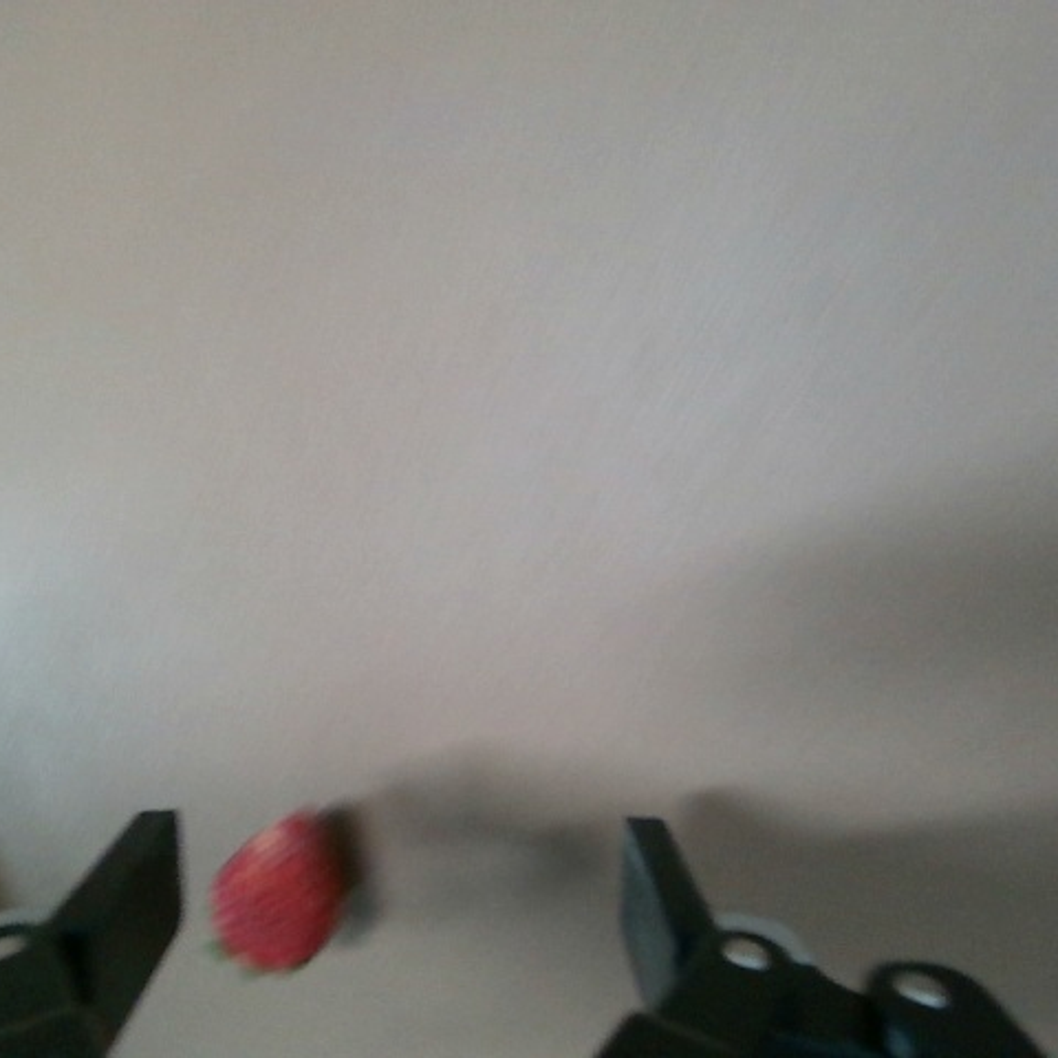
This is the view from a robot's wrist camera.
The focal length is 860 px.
* **the single strawberry at pixel (x=278, y=893) - width:** 34 mm
* **the single strawberry at pixel (x=278, y=893) z-depth:** 207 mm
